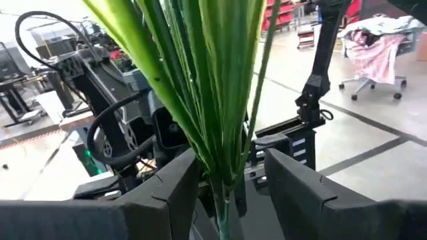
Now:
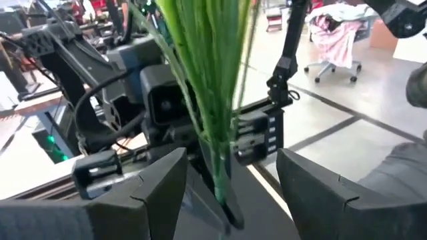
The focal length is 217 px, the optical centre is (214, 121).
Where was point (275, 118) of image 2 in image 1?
[305, 139]
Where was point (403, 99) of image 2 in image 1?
out of view
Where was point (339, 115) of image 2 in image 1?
[381, 136]
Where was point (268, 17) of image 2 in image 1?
[299, 34]
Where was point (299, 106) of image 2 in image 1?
[333, 126]
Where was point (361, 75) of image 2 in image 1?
[406, 91]
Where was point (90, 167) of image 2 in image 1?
moved
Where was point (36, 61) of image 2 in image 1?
[69, 83]
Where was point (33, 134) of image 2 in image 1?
[73, 147]
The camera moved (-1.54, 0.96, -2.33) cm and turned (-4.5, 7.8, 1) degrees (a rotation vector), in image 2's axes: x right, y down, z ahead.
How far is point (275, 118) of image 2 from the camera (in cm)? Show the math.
Same point in image 1: (305, 139)
Lens distortion: small
Without the rotation = (305, 139) rotated by (4.5, -7.8, -1) degrees = (272, 120)
Disparity in x = 272 - 275 = -3 px, too small to triangulate
Estimated depth ~ 78.2 cm
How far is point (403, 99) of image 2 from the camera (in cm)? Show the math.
Same point in image 1: out of view, so can't triangulate
Estimated depth ~ 214.5 cm
